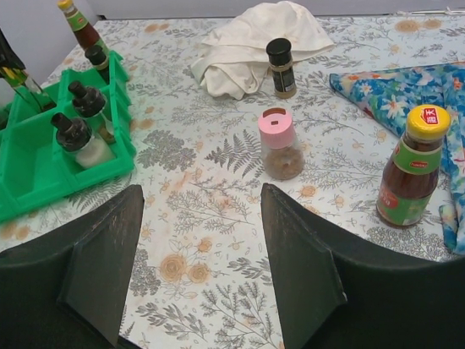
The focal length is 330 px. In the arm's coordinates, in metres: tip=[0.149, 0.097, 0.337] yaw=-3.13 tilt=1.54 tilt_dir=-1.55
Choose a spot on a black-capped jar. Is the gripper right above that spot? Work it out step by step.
Black-capped jar: at (277, 49)
Spot straight below the gripper: (287, 327)
Offset right in the image ≈ 0.054 m, after correcting for the viewing angle (in raw pixels, the point is left of the landing spot)
Offset up in the image ≈ 0.382 m
Image right, in the arm's axes = (cos(yaw), sin(yaw)) = (cos(-3.13), sin(-3.13)) = (-1.000, -0.012)
Image up, in the arm's axes = (-sin(yaw), cos(yaw)) = (0.012, -1.000)
Move = offset right × image right + offset up × image up = 0.054 × (-1.000, -0.012) + 0.382 × (0.012, -1.000) = (-0.049, -0.383) m
New position = tip + move = (0.149, 0.097) + (-0.049, -0.383) = (0.100, -0.286) m
Distance to move = √((-0.049)² + (-0.383)²) = 0.386 m
Lined up (within 0.02 m)? 0.386 ≥ 0.02, so no
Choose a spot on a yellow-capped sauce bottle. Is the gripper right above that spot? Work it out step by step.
Yellow-capped sauce bottle: at (411, 171)
Spot straight below the gripper: (287, 327)
Offset right in the image ≈ 0.153 m
Offset up in the image ≈ 0.109 m
Image right, in the arm's axes = (cos(yaw), sin(yaw)) = (cos(-3.13), sin(-3.13)) = (-1.000, -0.012)
Image up, in the arm's axes = (-sin(yaw), cos(yaw)) = (0.012, -1.000)
Move = offset right × image right + offset up × image up = 0.153 × (-1.000, -0.012) + 0.109 × (0.012, -1.000) = (-0.152, -0.111) m
New position = tip + move = (0.149, 0.097) + (-0.152, -0.111) = (-0.003, -0.014) m
Distance to move = √((-0.152)² + (-0.111)²) = 0.188 m
Lined up (within 0.02 m)? 0.188 ≥ 0.02, so no
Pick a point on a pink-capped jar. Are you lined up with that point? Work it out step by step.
Pink-capped jar: at (281, 148)
Spot straight below the gripper: (287, 327)
Offset right in the image ≈ 0.032 m
Offset up in the image ≈ 0.208 m
Image right, in the arm's axes = (cos(yaw), sin(yaw)) = (cos(-3.13), sin(-3.13)) = (-1.000, -0.012)
Image up, in the arm's axes = (-sin(yaw), cos(yaw)) = (0.012, -1.000)
Move = offset right × image right + offset up × image up = 0.032 × (-1.000, -0.012) + 0.208 × (0.012, -1.000) = (-0.030, -0.208) m
New position = tip + move = (0.149, 0.097) + (-0.030, -0.208) = (0.119, -0.111) m
Distance to move = √((-0.030)² + (-0.208)²) = 0.210 m
Lined up (within 0.02 m)? 0.210 ≥ 0.02, so no
